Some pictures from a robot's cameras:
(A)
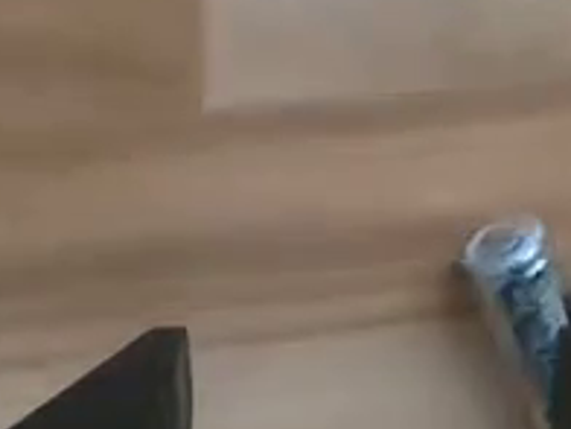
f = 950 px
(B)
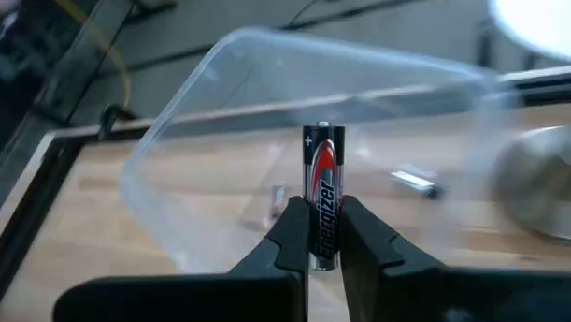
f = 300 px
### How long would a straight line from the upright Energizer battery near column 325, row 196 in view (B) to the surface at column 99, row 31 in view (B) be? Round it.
Around 3.54 metres.

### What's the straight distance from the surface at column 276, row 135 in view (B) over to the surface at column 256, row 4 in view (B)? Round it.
Around 2.07 metres.

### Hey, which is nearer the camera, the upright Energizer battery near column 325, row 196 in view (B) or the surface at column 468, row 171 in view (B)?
The upright Energizer battery near column 325, row 196 in view (B).

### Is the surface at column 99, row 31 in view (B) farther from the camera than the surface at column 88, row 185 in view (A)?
Yes.

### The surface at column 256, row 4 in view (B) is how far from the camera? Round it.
Around 2.16 metres.

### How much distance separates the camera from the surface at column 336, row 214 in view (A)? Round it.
Around 0.12 metres.

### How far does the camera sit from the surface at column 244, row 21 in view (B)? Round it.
Around 2.12 metres.

